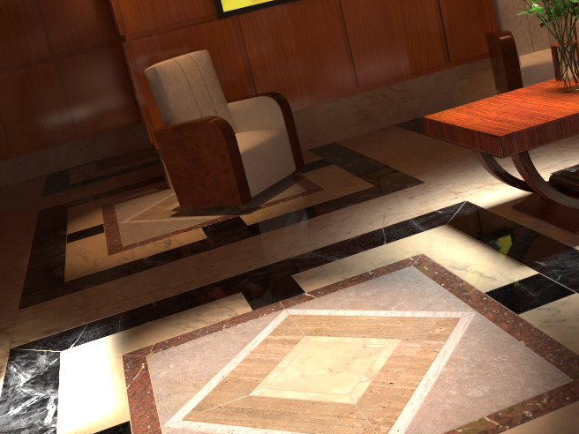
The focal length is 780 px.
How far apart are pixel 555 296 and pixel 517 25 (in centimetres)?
341

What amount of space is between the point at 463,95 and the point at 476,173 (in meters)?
2.03

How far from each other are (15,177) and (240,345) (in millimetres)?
5295

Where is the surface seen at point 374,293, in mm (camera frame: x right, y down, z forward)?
(347, 308, 3201)

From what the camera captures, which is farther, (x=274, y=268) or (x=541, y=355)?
(x=274, y=268)

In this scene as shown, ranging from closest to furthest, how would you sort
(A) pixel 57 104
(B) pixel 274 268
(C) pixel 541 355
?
(C) pixel 541 355, (B) pixel 274 268, (A) pixel 57 104

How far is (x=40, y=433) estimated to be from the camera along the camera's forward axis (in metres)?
2.78

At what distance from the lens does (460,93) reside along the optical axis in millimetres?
6265

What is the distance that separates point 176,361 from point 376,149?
287 cm

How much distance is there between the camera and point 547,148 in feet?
14.9

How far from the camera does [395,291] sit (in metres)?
3.17

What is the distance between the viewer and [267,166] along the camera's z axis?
16.3 ft

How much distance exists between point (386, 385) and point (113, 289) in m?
1.91

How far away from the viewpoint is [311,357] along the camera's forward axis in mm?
2813

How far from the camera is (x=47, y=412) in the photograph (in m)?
2.92

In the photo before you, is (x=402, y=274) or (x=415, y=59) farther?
(x=415, y=59)

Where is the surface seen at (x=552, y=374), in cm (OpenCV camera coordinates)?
(78, 47, 234)

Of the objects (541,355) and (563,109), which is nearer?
(541,355)

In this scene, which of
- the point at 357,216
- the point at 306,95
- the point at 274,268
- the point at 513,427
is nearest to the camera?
the point at 513,427

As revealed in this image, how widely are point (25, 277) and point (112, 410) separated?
2.01m

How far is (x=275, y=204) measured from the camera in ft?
15.7

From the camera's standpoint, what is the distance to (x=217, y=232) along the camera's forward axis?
4.52 metres

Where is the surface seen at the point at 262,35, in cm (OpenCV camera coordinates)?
(-20, -134, 571)
